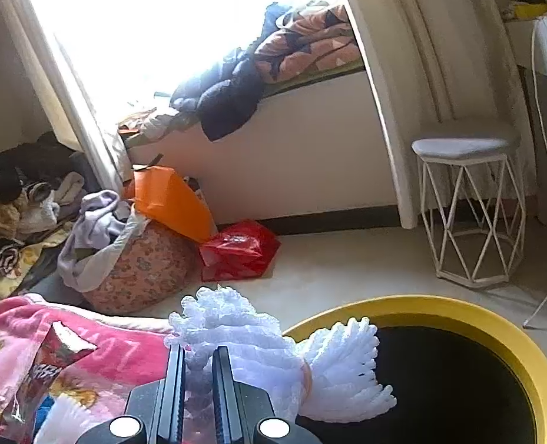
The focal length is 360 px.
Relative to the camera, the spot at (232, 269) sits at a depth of 1.55 meters.
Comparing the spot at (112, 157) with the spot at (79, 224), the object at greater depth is the spot at (112, 157).
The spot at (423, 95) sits 1.09 meters from the camera.
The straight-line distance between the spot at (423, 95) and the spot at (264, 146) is 0.73 meters.
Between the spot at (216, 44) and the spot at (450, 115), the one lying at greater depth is the spot at (216, 44).
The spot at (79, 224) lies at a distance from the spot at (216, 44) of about 1.41 meters.
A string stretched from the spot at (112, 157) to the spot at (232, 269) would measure 0.93 meters.
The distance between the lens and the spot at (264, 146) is 1.55 meters.
